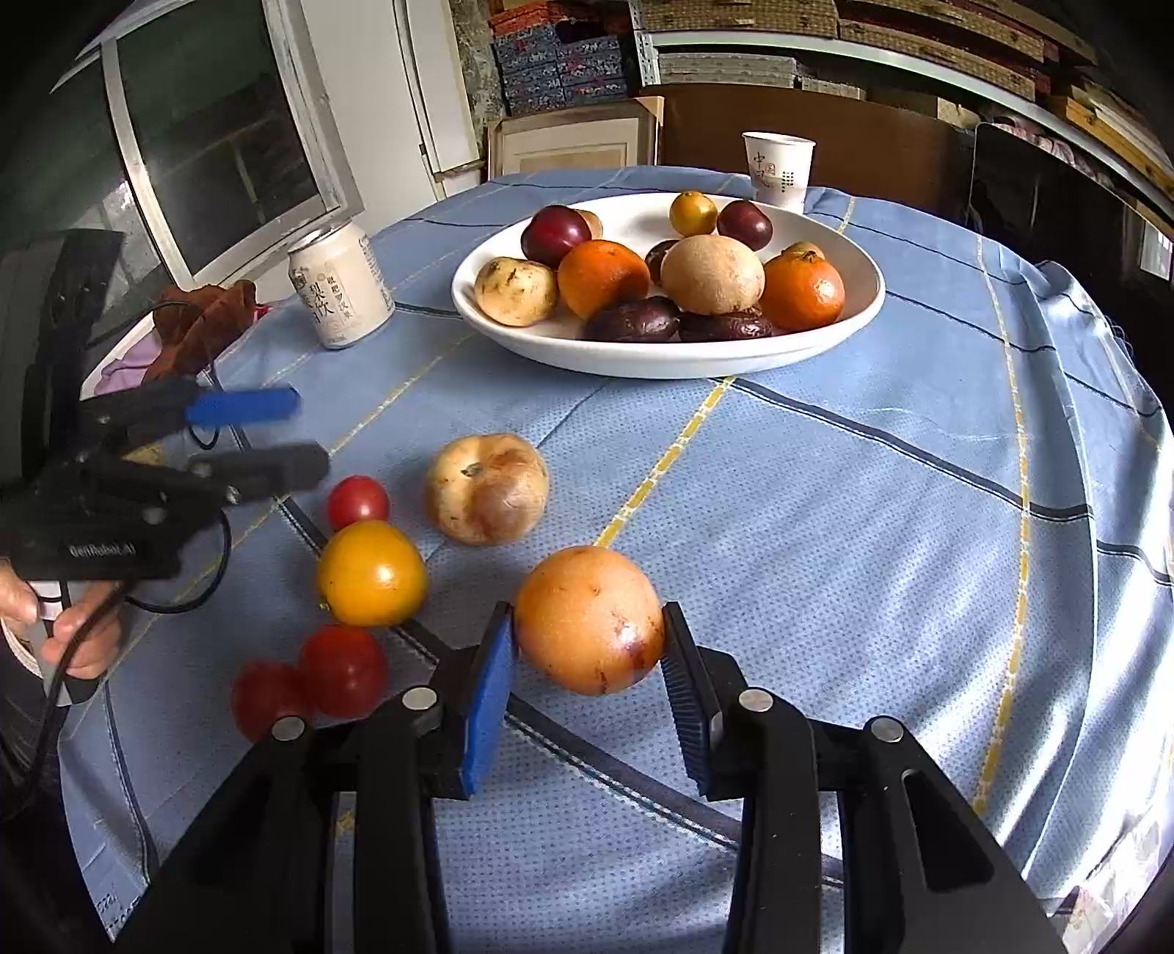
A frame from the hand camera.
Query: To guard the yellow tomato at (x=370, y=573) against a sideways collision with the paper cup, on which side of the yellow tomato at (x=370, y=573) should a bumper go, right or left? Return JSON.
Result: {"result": "right"}
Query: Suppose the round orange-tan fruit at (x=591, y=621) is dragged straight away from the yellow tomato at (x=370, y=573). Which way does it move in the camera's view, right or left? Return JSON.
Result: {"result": "right"}
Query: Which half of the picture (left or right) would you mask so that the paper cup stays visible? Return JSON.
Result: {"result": "left"}
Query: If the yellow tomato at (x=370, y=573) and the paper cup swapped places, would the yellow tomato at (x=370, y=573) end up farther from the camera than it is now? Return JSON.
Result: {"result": "yes"}
